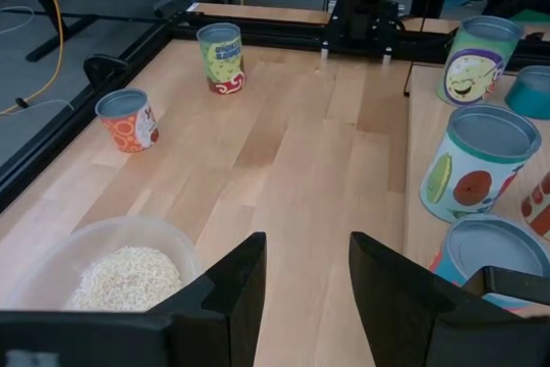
[request] How far forward must the end effector still travel before its fingertips draw even with the short teal can located at x=545, y=88? Answer in mm.
[reply] 309 mm.
[request] Relative to my gripper, is the bowl located at x=47, y=286 on the left or the right?
[reply] Left.
[request] Which horizontal and vertical shift centers the end effector on the short teal can located at x=545, y=88? Answer in mm.
[reply] Right 309 mm and up 33 mm.
[request] Robot, how far forward along the tool axis is the bowl located at x=47, y=286 from your fingertips? Answer in mm.
[reply] 139 mm.
